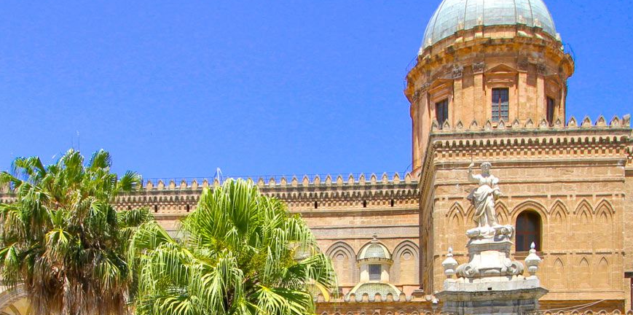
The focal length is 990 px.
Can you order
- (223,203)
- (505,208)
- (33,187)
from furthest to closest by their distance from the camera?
(505,208) → (33,187) → (223,203)

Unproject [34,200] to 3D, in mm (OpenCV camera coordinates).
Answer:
(-6346, 967, 22239)

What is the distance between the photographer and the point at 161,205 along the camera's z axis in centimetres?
5014

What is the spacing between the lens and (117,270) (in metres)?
22.2

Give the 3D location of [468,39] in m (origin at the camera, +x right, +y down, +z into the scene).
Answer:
(7.44, -5.75, 48.70)

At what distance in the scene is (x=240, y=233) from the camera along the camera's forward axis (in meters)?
15.8

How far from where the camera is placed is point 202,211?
1590cm

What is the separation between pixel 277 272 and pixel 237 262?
0.65 metres

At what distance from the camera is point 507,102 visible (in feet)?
158

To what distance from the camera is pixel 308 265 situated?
631 inches

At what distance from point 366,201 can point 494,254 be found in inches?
1170

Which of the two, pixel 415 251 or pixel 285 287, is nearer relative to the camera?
pixel 285 287

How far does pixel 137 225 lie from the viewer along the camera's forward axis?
75.1 feet

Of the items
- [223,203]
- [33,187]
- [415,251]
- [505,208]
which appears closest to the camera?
[223,203]

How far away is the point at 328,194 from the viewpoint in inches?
1984

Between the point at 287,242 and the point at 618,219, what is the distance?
2921 cm

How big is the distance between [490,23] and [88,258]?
31062mm

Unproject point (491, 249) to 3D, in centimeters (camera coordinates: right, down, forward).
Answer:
(372, 195, 2086)

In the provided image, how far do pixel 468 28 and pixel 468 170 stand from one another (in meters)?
9.94

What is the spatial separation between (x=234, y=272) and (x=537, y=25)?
1453 inches

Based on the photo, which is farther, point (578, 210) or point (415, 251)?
point (415, 251)

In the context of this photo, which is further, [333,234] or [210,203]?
[333,234]

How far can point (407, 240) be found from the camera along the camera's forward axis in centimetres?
4959
